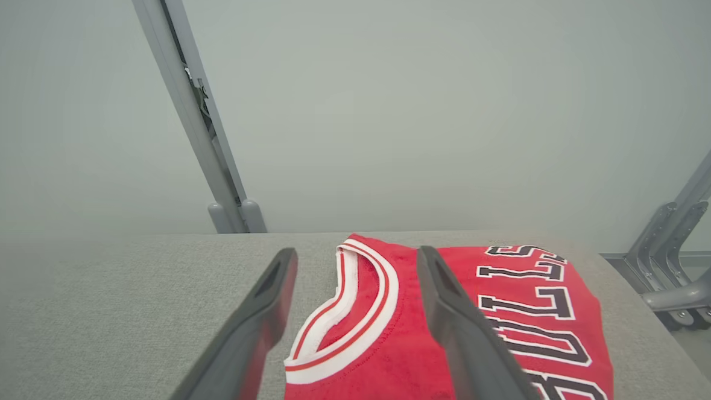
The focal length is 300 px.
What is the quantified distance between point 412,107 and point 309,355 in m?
0.43

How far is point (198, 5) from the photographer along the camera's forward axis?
434mm

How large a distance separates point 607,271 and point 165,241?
54.6 centimetres

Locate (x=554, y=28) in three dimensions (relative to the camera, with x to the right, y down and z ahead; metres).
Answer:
(0.296, -0.256, 0.435)

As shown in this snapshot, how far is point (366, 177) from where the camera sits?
2.009ft

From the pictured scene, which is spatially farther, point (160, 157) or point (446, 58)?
point (160, 157)

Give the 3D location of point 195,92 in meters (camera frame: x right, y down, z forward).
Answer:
(-0.282, -0.189, 0.518)

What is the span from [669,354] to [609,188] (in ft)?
1.52

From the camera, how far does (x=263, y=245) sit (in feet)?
1.24

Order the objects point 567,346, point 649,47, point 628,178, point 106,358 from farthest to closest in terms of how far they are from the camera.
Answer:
point 628,178 → point 649,47 → point 106,358 → point 567,346

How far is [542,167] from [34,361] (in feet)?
2.50

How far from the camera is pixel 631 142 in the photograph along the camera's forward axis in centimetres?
53.6

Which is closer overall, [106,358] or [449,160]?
[106,358]

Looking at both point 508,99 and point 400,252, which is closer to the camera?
point 400,252

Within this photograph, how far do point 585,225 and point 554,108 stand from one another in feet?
1.05

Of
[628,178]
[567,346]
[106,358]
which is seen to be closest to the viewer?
[567,346]

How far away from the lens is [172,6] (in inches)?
17.09

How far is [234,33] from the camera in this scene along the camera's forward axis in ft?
1.50

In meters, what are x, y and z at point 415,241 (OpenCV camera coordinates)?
(0.076, 0.052, 0.375)

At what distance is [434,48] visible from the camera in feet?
1.51

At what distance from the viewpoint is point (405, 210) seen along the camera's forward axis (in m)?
0.66

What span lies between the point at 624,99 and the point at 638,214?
300 mm

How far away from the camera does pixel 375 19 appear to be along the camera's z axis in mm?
441
